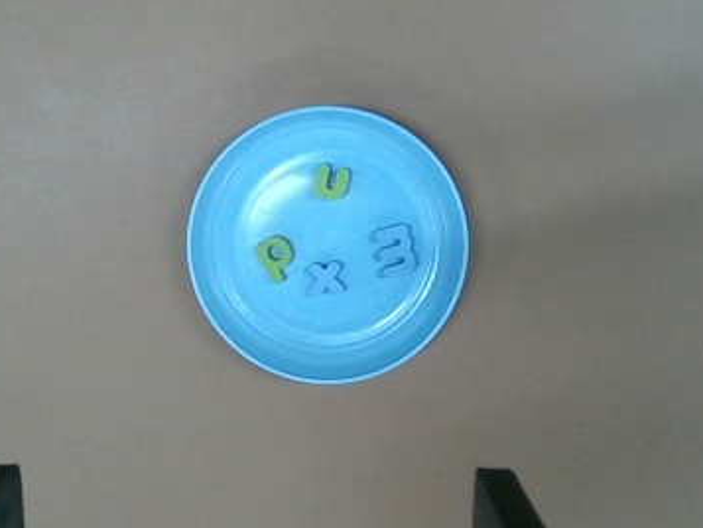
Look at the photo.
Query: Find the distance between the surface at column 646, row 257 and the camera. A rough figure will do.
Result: 58 centimetres
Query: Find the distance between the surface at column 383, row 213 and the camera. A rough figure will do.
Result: 56 centimetres
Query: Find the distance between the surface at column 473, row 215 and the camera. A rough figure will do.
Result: 57 centimetres
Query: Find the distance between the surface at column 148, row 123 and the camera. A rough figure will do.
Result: 55 centimetres
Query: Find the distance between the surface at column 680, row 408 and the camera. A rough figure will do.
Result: 60 centimetres
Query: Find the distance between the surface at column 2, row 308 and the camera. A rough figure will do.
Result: 57 centimetres
